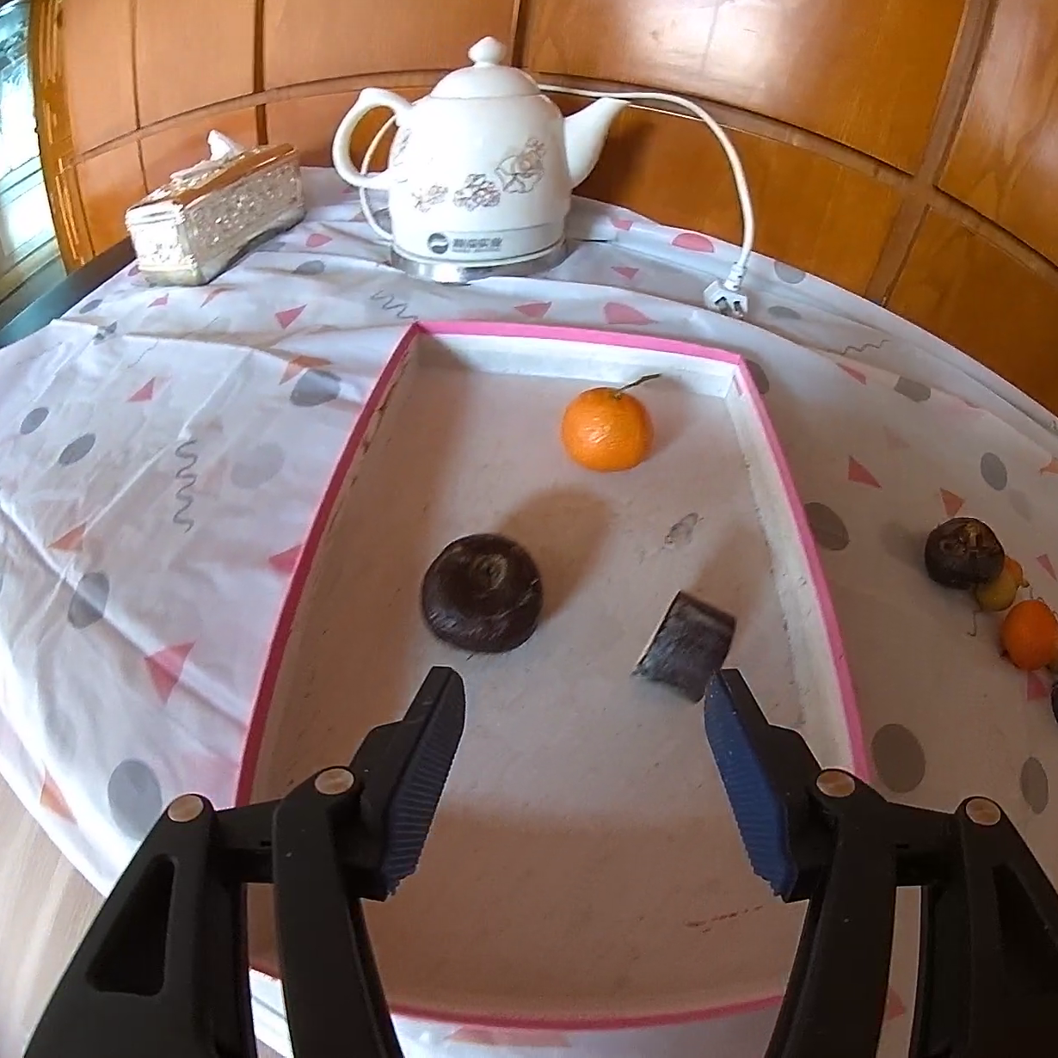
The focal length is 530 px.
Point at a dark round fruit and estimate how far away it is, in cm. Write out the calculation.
Position in the image: (483, 592)
Opposite edges: (421, 593), (543, 593)
Size in pixels = 543 - 421 = 122 px
Actual size ~ 4.1 cm
Distance from the camera = focal length * actual size / size in pixels = 530 * 4.1 / 122 = 17.8 cm
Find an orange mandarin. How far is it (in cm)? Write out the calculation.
Position in the image: (605, 427)
Opposite edges: (563, 415), (652, 425)
Size in pixels = sqrt((652 - 563)**2 + (425 - 415)**2) = 90 px
Actual size ~ 4.0 cm
Distance from the camera = focal length * actual size / size in pixels = 530 * 4.0 / 90 = 23.6 cm
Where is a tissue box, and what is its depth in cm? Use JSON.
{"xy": [217, 207], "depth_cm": 32.4}
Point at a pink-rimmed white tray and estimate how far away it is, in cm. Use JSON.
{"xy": [719, 513], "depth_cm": 23.7}
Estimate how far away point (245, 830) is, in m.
0.060
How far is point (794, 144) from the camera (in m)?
0.334
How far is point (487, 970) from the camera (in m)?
0.115
